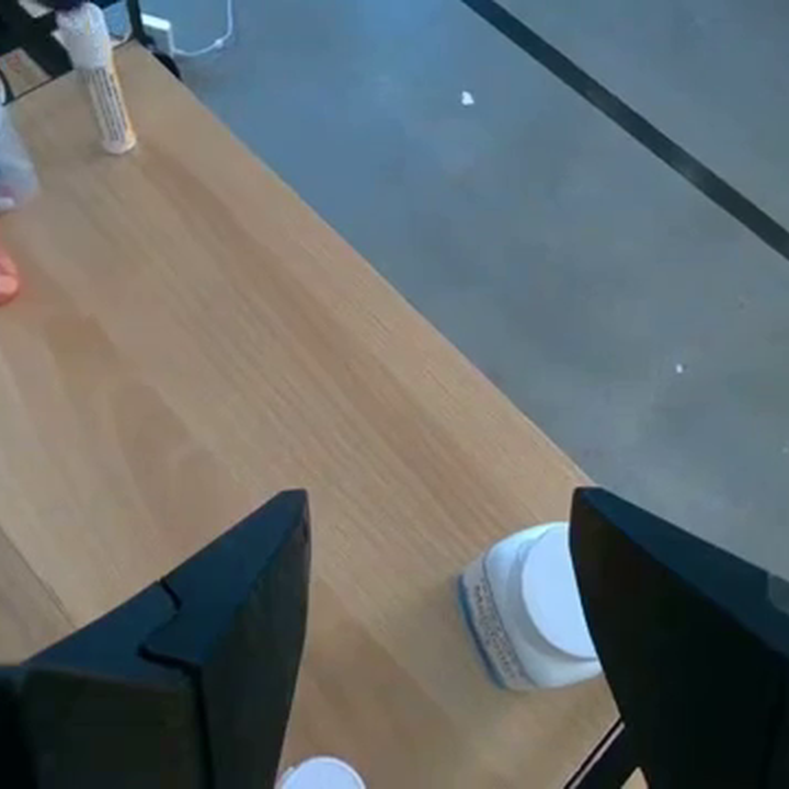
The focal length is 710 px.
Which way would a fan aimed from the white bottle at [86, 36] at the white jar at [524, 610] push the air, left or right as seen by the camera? right
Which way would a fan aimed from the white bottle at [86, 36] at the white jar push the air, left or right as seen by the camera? right
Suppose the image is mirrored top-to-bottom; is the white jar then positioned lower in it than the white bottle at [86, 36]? no
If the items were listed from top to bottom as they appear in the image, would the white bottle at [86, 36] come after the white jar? no
